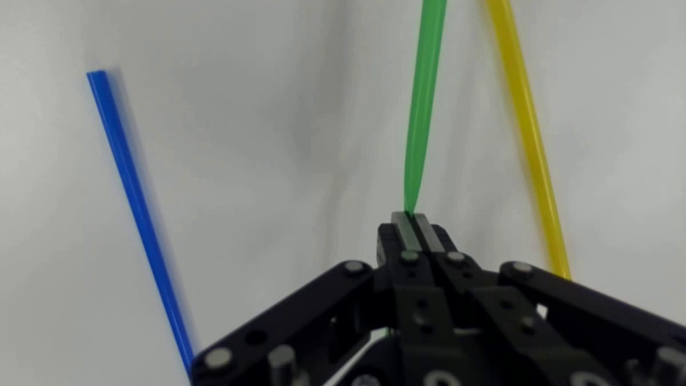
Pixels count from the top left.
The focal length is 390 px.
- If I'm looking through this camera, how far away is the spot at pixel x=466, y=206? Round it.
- 8 inches
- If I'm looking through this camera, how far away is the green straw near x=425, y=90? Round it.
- 7 inches
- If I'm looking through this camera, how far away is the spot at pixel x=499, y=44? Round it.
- 7 inches
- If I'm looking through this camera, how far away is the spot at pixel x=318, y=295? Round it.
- 4 inches
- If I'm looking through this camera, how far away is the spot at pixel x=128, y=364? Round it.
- 11 inches
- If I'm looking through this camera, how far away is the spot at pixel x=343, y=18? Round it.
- 7 inches
